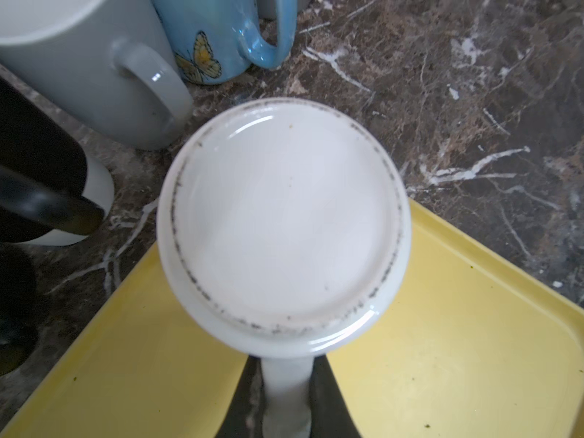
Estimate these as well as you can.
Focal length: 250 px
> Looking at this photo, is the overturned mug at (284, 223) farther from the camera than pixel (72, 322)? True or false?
False
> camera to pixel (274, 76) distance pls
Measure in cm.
Approximately 21.4 cm
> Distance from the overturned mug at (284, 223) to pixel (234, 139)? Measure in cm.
Approximately 3.1 cm
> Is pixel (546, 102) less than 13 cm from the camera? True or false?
False
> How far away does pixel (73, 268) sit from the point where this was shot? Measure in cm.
Approximately 17.4 cm
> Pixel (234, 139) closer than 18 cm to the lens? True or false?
True
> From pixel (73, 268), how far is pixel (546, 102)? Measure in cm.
Approximately 38.6 cm
